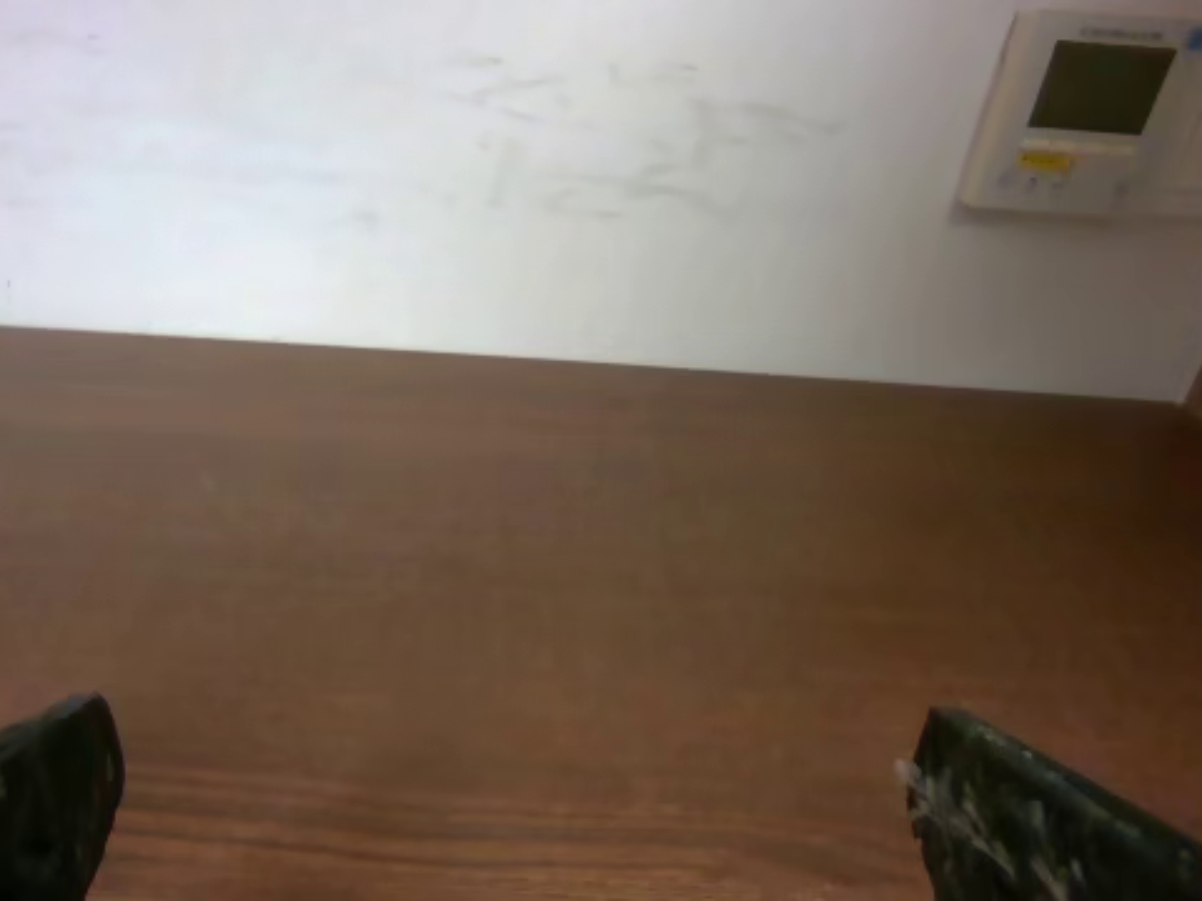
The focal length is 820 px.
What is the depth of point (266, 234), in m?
0.58
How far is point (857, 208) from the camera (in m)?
0.58
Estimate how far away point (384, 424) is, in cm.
52.3
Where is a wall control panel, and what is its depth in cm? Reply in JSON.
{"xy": [1105, 108], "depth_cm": 54.1}
